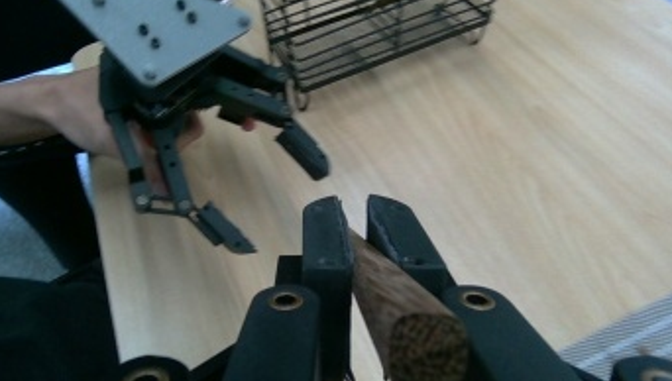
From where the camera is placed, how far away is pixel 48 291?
1.175 feet

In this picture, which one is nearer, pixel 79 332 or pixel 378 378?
pixel 378 378

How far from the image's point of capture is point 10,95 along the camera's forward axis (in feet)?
0.902

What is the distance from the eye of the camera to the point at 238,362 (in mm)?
58

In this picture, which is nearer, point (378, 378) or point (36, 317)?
point (378, 378)

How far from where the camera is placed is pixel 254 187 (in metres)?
0.357

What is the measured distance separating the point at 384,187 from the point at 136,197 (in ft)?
0.631

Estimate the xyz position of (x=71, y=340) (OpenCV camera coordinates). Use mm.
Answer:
(-212, 120, 324)

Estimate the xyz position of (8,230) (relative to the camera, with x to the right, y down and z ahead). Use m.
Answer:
(-0.952, 0.116, 1.180)

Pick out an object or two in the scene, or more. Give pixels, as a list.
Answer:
- thin brown wooden stick [392,301]

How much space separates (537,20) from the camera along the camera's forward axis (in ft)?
1.514

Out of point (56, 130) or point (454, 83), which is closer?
point (56, 130)

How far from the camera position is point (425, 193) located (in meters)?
0.342

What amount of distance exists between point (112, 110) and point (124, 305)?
0.506ft

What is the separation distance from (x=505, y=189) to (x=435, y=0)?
25.3 cm

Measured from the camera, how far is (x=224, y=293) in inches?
11.92

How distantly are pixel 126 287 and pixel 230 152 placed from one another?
0.143 m

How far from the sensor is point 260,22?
1.613 feet
